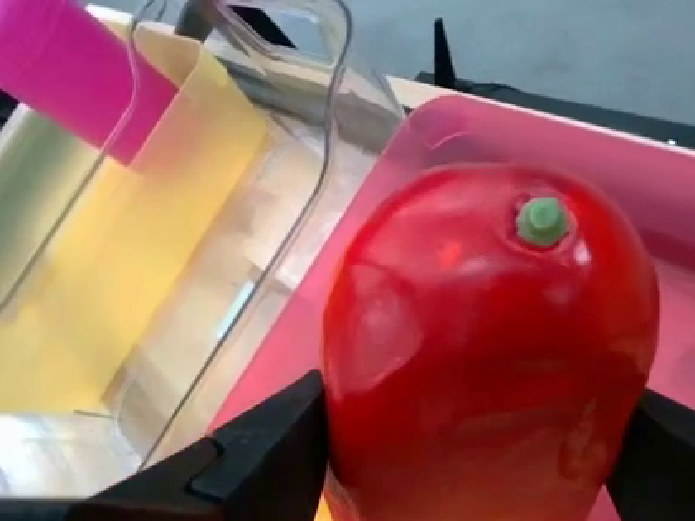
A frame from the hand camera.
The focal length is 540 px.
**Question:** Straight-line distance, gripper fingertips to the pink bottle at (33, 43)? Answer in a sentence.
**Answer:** From the fingertips, the distance to the pink bottle at (33, 43) comes to 34.7 centimeters.

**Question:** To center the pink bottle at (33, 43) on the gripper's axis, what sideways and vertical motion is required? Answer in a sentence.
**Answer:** In the gripper's frame, pointing the fingers straight at the pink bottle at (33, 43) calls for a shift of 23.0 centimeters left and 8.7 centimeters up.

